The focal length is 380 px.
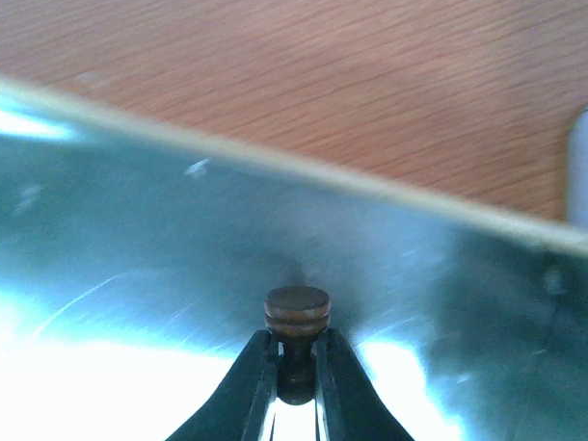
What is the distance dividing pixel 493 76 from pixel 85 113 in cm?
11.3

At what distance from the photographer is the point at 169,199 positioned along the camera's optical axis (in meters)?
0.106

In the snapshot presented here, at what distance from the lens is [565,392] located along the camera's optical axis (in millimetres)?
101

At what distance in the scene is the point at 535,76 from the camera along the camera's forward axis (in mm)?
98

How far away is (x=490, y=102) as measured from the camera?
9.9 cm

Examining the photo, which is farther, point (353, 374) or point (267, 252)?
point (267, 252)

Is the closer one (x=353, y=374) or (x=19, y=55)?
(x=353, y=374)

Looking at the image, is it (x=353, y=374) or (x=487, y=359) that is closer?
(x=353, y=374)

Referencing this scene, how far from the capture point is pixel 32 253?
0.112 m

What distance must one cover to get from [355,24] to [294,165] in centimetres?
4.1

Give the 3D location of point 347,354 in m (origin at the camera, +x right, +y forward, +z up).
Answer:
(0.011, 0.075, -0.027)

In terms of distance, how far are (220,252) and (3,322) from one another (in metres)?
0.073

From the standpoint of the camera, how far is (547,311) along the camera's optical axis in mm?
99

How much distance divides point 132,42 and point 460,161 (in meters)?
0.097

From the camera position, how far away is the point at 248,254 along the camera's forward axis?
106 mm

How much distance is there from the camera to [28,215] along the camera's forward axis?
0.111 m

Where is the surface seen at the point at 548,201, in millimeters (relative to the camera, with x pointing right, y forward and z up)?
(69, 100, 5)

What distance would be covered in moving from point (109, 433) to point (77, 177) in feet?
0.260

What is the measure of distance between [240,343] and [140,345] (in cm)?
3.1

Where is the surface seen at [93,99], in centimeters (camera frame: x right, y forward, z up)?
(-5.7, 10.7, 3.5)

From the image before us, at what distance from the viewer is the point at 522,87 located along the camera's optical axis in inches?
3.87
